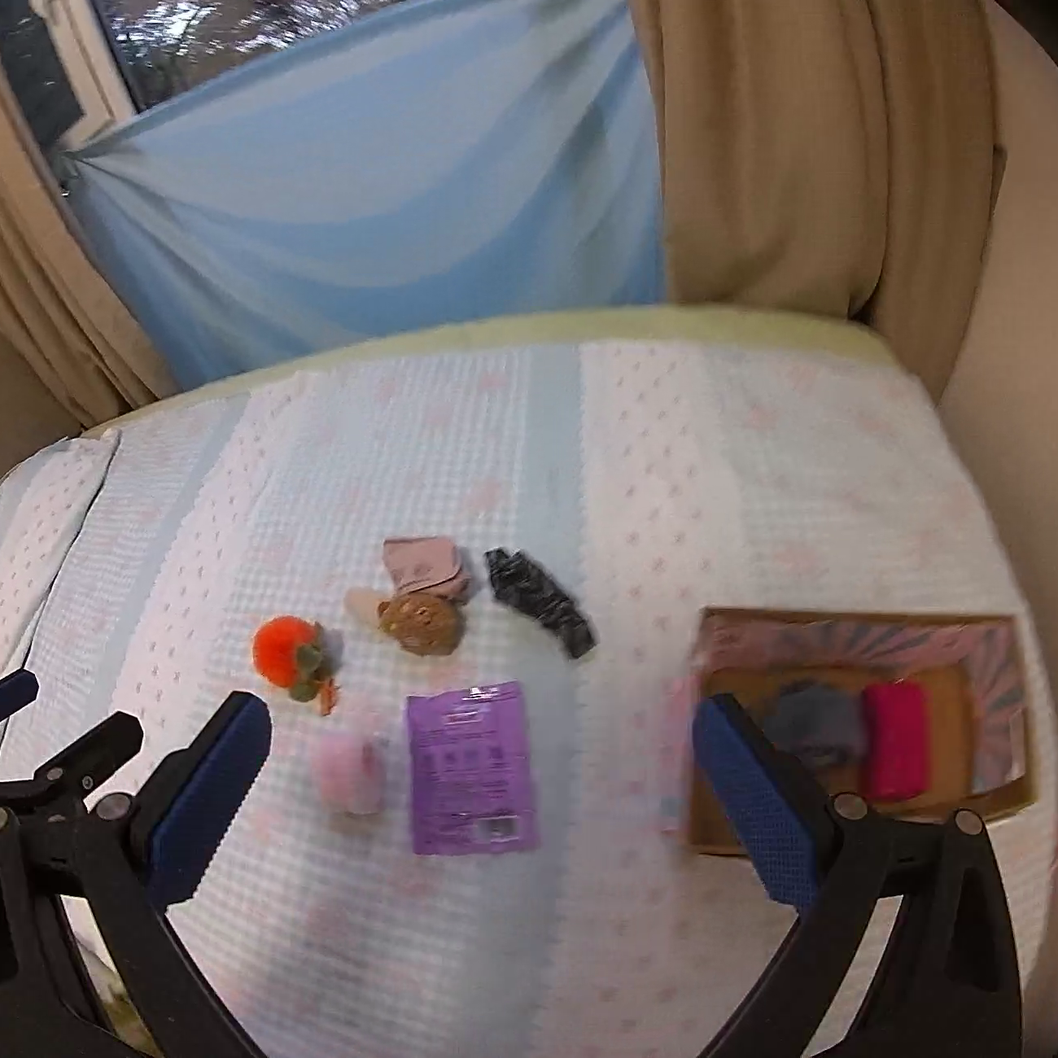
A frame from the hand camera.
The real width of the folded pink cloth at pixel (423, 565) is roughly 7.9 centimeters.
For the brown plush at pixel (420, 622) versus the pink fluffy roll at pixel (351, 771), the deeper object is the brown plush.
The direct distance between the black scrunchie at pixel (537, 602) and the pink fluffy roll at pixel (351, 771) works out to 22.0 centimeters.
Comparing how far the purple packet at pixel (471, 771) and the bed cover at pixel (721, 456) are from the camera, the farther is the bed cover.
